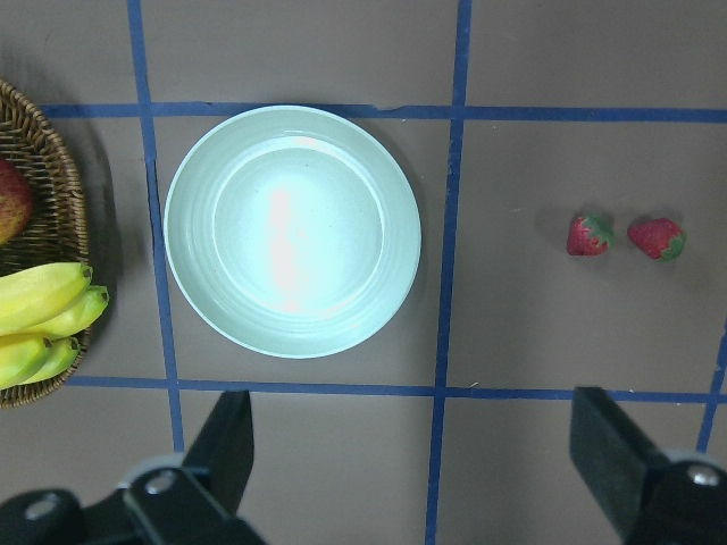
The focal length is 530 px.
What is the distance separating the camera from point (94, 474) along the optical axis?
506 mm

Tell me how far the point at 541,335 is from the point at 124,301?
0.35m

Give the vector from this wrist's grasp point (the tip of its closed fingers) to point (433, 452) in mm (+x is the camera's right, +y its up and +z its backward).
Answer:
(44, -128, -327)

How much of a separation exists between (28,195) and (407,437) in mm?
367

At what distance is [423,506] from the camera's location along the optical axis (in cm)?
50.5

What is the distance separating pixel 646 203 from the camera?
0.41 meters

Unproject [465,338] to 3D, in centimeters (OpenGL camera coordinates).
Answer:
(7.9, -5.8, -45.2)

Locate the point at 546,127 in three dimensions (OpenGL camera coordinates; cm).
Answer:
(13.1, 10.8, -39.9)

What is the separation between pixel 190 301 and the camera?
41.8 centimetres

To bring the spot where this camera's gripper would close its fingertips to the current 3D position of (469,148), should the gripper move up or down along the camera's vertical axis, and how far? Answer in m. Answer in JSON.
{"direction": "up", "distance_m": 0.132}

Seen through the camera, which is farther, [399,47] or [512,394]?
[512,394]

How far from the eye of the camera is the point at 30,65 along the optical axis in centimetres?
39.9

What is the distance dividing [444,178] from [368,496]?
306 millimetres

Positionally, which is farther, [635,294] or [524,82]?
[635,294]

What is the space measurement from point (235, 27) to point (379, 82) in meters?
0.11

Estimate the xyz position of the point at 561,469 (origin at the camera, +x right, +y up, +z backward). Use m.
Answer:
(0.174, -0.183, -0.487)

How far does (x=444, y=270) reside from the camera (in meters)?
0.43

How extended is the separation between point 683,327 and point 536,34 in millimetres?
266

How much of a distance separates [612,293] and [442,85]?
21.7 centimetres

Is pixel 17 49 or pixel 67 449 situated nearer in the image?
pixel 17 49

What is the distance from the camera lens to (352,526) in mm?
514

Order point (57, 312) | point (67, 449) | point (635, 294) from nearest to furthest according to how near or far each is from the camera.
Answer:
point (57, 312)
point (635, 294)
point (67, 449)

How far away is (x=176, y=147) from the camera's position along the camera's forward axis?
0.41 metres

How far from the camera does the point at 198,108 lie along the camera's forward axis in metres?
0.40

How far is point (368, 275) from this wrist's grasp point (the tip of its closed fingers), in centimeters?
27.4

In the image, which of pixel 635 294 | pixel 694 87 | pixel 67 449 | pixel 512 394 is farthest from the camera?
pixel 67 449

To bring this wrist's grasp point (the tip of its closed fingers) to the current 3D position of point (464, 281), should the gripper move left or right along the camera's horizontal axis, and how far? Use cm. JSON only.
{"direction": "right", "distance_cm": 6.4}
